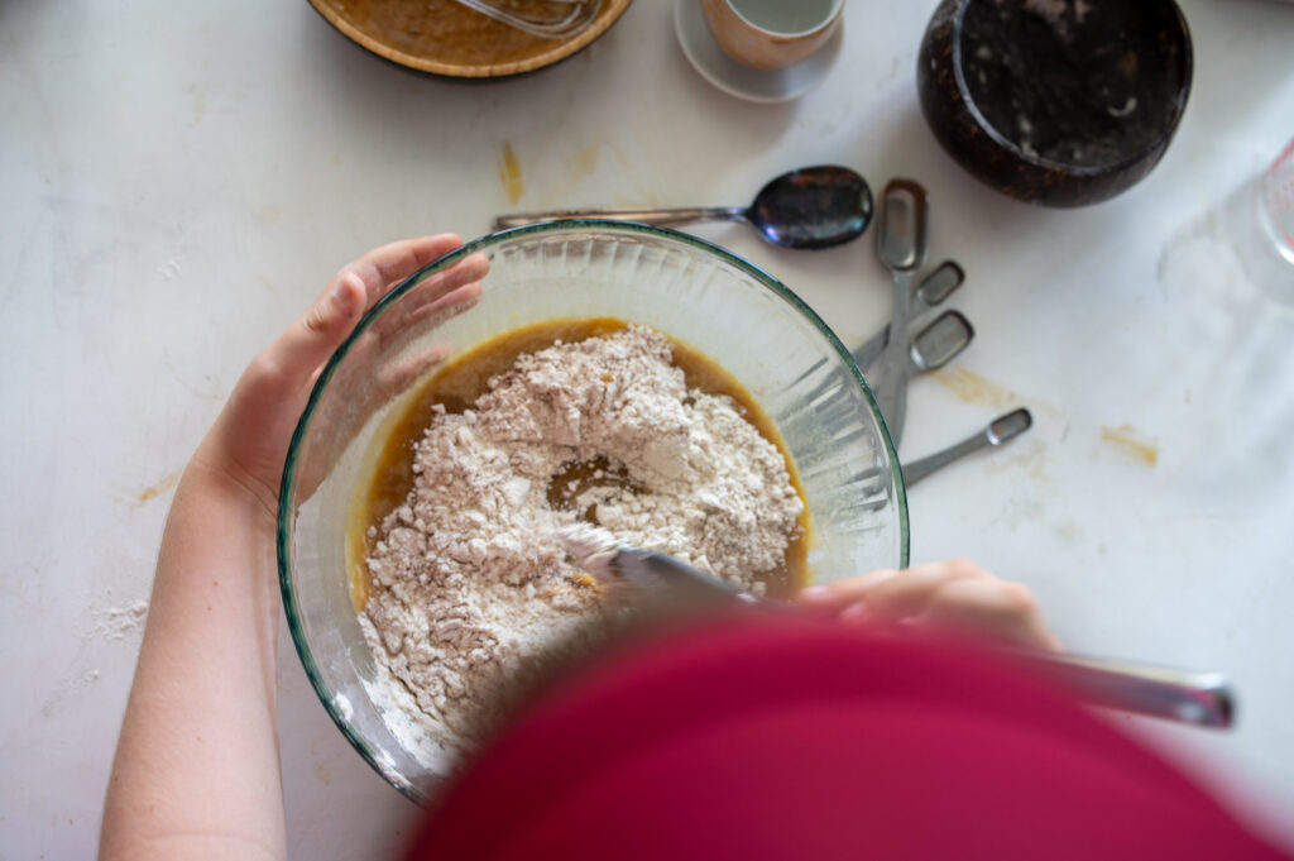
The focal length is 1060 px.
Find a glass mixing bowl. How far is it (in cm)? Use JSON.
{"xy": [547, 292], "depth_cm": 44.1}
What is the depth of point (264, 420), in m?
0.421
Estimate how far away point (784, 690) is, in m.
0.192
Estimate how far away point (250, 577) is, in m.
0.428
